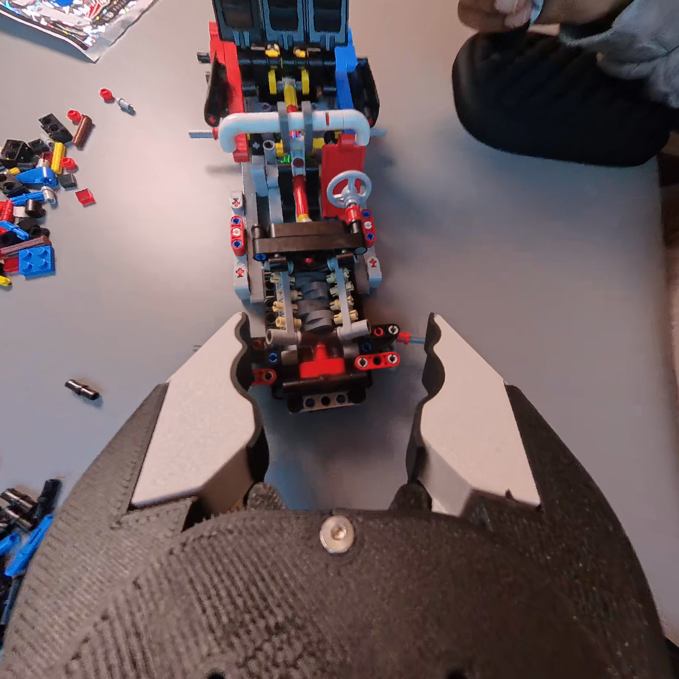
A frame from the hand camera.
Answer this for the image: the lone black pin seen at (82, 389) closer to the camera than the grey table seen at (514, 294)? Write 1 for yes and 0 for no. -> 1
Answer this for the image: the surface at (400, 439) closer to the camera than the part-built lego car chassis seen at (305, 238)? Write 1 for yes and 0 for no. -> 0
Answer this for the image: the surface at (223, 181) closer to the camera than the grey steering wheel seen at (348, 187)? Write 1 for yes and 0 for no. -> 0
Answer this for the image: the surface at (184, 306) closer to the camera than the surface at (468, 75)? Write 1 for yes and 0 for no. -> 1
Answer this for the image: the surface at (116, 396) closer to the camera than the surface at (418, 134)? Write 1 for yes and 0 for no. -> 1
